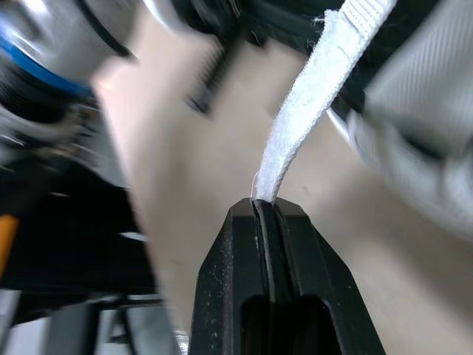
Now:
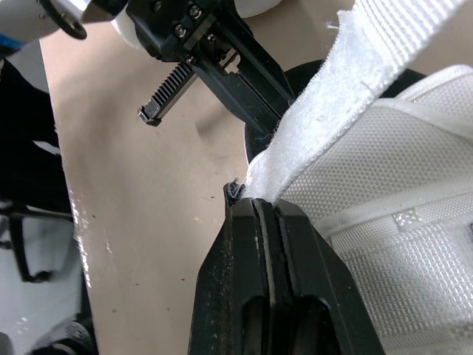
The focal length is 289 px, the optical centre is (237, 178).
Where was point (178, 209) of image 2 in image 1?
hidden
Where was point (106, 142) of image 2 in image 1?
[179, 176]
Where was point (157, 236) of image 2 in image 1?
hidden
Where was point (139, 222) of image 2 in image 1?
hidden
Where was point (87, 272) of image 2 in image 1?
hidden
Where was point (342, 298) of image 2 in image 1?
on the gripper
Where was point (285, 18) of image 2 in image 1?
out of view
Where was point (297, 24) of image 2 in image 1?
out of view
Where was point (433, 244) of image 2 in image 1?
out of view
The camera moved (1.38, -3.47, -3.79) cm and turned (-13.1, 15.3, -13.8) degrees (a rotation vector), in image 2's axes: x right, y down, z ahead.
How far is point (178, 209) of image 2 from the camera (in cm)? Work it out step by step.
Match in image 1: hidden, so can't triangulate
Depth ≈ 18.5 cm
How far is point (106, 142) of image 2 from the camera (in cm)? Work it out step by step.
Match in image 1: (179, 176)
Lens distortion: small
Corrected for the turn = (179, 176) rotated by (13.1, -15.3, 13.8) degrees = (100, 79)
Disparity in y = 79 - 142 = -63 px
Pixels from centre = 79 - 178 = -99 px
Depth = (focal length × move down - pixels from centre × move ahead) / disparity = (289 × (-3.47) - (-99) × (-3.79)) / (-63) = (-1002.83 - 375.21) / (-63) = -1378.04 / (-63) = 21.9 cm
